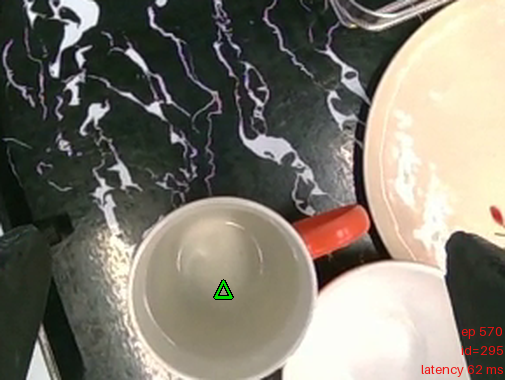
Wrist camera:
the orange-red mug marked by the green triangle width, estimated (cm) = 7.7
